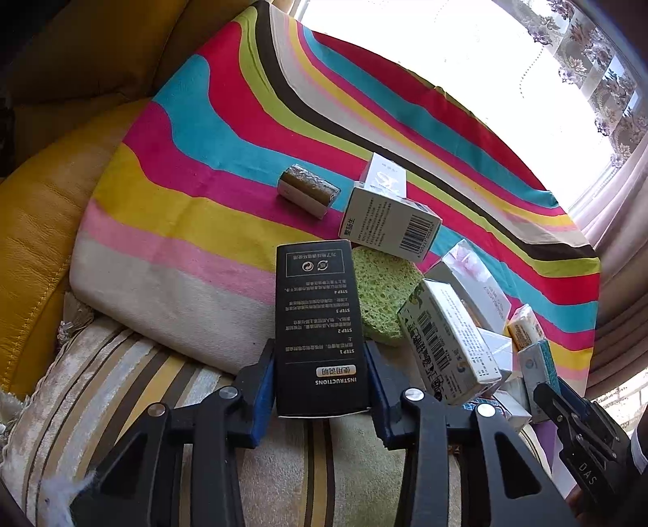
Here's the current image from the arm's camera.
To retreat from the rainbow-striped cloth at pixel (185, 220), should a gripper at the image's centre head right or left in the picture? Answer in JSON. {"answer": "right"}
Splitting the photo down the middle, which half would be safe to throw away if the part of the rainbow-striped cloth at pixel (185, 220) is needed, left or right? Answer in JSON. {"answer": "right"}
